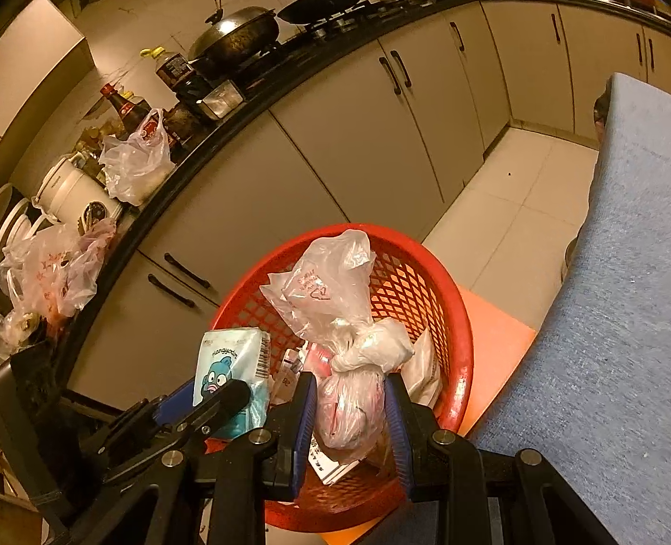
Tell me: the orange mat seen at 495,338 or the point at 499,219, which is nearer the camera? Use a full sentence. -> In the comparison between the orange mat seen at 495,338 and the point at 499,219, the closer to the camera is the orange mat seen at 495,338.
When you look at this picture and think about how far things are from the camera, which would you say is nearer, the point at 499,217 or the point at 297,461? Use a full sentence. -> In the depth comparison of the point at 499,217 and the point at 297,461, the closer one is the point at 297,461.
I want to know how far the point at 279,252 is from the camera. Use a full sentence. -> The range from the camera to the point at 279,252 is 23.7 centimeters.
